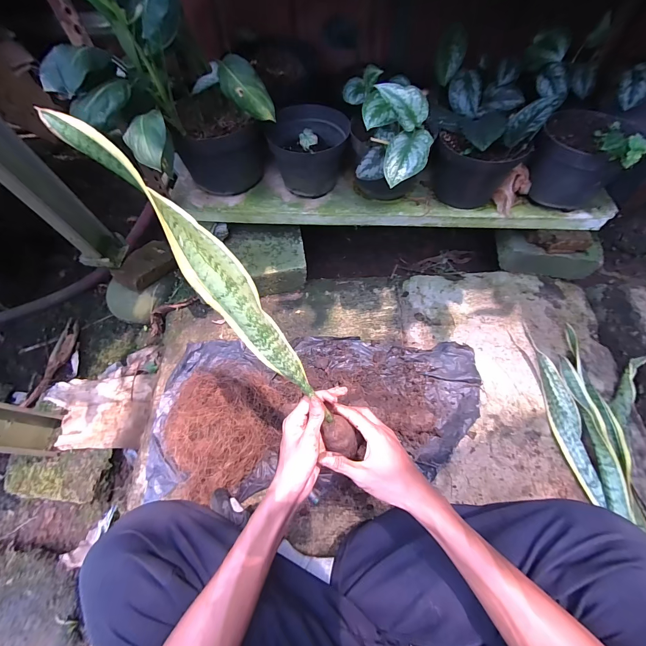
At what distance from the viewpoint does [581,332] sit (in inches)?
28.50

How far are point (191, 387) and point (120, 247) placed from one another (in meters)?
0.43

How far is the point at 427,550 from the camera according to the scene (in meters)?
0.40

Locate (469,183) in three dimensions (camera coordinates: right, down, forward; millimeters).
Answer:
(311, -297, 664)

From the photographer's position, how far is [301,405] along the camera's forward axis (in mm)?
409

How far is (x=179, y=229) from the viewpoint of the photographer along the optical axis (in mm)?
290

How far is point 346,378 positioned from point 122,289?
60.0 centimetres

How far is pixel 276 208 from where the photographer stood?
70.5 centimetres

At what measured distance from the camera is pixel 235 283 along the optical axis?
32.8 cm

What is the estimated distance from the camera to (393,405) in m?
0.55

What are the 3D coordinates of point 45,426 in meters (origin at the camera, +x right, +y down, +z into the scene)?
(-0.550, 0.206, 0.622)

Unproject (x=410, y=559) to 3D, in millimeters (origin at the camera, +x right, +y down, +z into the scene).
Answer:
(113, 306, 406)

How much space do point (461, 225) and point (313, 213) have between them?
1.104ft

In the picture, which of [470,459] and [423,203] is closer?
[470,459]

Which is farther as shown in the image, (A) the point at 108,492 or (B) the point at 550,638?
(A) the point at 108,492

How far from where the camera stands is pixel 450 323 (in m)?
0.73

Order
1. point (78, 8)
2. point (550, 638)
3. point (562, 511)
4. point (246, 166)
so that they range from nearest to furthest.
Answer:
point (550, 638) → point (562, 511) → point (78, 8) → point (246, 166)

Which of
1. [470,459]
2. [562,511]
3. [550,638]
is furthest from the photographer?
[470,459]

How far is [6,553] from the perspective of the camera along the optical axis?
0.57 metres

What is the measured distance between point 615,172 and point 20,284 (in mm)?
1424

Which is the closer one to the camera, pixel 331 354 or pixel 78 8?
pixel 78 8

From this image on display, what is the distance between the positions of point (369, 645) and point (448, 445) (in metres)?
0.31

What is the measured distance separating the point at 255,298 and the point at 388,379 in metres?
0.40
